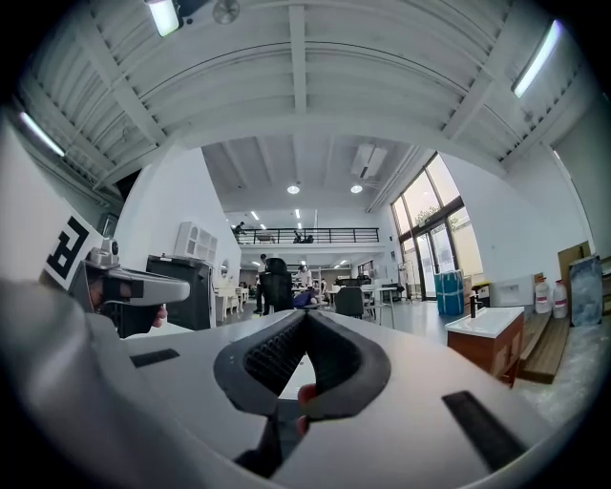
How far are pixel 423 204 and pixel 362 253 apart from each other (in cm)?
344.5

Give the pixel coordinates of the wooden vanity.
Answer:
[492, 333]

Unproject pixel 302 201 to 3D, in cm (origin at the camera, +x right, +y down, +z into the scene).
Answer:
(-24.0, -200.7, 714.8)

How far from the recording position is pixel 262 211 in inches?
286.83

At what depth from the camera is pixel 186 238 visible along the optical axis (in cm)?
221.9

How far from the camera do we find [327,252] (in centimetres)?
664.9

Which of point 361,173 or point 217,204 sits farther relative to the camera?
point 361,173

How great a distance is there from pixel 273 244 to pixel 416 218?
20.128ft

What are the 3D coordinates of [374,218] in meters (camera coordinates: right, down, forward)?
(3.558, -1.177, 7.123)

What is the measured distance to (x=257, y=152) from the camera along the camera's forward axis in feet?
17.648

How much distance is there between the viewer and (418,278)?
4316 millimetres

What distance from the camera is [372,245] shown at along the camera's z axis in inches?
258.03

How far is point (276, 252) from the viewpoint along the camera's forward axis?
22.138ft

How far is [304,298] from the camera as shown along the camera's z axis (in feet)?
9.577

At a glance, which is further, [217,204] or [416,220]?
[416,220]

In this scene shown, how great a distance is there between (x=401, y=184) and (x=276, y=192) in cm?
578.7

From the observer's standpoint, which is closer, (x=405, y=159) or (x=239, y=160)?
(x=405, y=159)

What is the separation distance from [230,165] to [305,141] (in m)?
3.613
